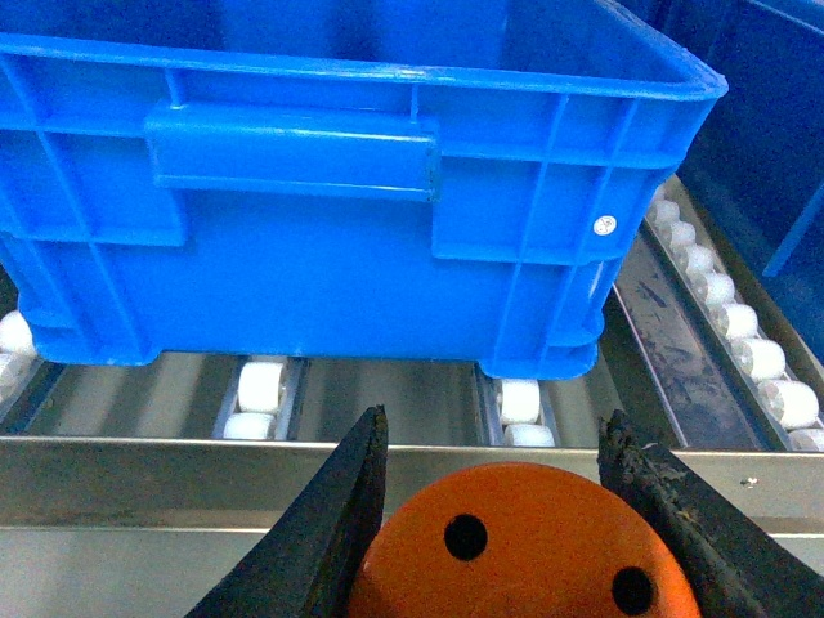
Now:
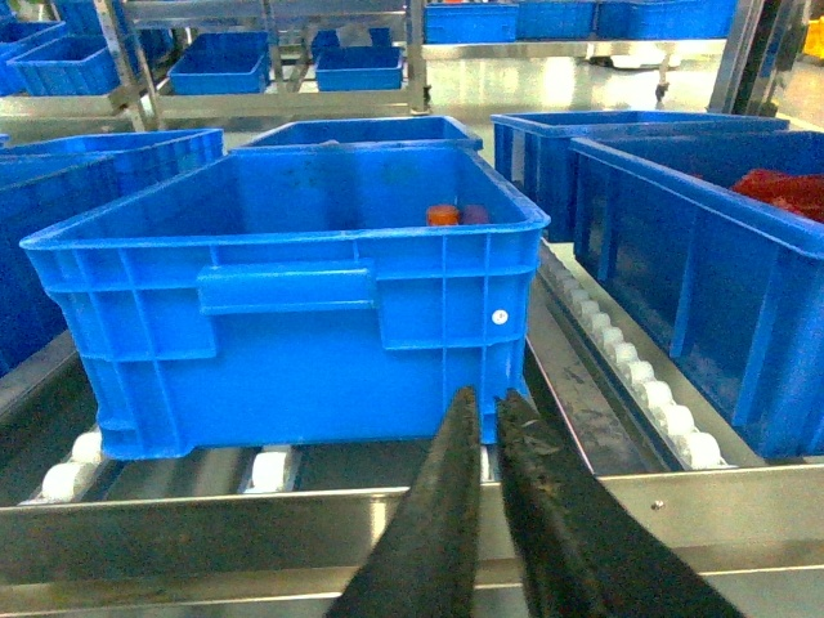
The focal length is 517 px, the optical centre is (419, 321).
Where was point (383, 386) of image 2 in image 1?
[421, 303]
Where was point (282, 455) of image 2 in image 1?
[277, 367]
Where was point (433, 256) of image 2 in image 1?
[534, 126]
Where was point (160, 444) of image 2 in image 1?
[113, 345]
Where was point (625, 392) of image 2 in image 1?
[697, 311]
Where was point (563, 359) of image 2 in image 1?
[637, 268]
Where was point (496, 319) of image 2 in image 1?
[599, 229]
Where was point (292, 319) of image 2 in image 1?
[301, 202]
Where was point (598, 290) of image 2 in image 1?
hidden
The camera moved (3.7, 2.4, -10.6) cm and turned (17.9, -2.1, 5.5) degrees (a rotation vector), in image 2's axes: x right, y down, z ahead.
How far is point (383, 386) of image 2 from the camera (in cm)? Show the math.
Same point in image 1: (421, 303)
Lens distortion: small
Corrected for the turn = (421, 303) rotated by (-17.9, 2.1, -5.5) degrees = (447, 467)
Shift in y = 467 - 386 = 81 px
Pixels from centre = 467 - 321 = 146 px
Depth = (focal length * move down - pixels from centre * move ahead) / shift = (517 * 2.4 - 146 * (-10.6)) / 81 = (1240.8 - (-1547.6)) / 81 = 2788.4 / 81 = 34.4 cm
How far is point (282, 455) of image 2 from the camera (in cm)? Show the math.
Same point in image 1: (277, 367)
Lens distortion: small
Corrected for the turn = (277, 367) rotated by (-17.9, 2.1, -5.5) degrees = (300, 553)
Shift in y = 553 - 455 = 98 px
Pixels from centre = 553 - 321 = 232 px
Depth = (focal length * move down - pixels from centre * move ahead) / shift = (517 * 2.4 - 232 * (-10.6)) / 98 = (1240.8 - (-2459.2)) / 98 = 3700 / 98 = 37.8 cm
